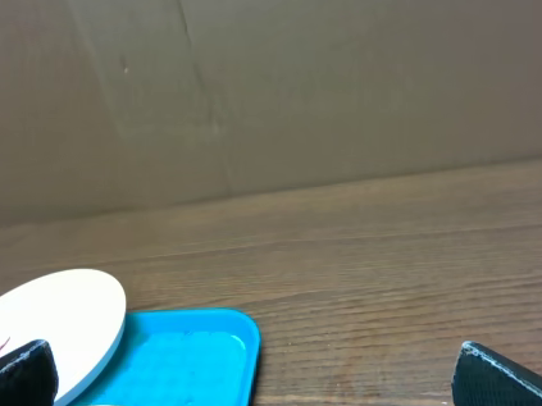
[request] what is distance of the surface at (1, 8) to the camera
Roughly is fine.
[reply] roughly 0.55 meters
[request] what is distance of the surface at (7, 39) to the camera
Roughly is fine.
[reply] roughly 0.57 meters
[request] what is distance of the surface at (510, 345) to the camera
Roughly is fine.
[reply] roughly 0.31 meters
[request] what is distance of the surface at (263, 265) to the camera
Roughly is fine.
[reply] roughly 0.47 meters
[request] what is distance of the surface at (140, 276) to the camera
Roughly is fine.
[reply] roughly 0.49 meters
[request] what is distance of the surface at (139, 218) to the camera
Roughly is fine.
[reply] roughly 0.66 meters
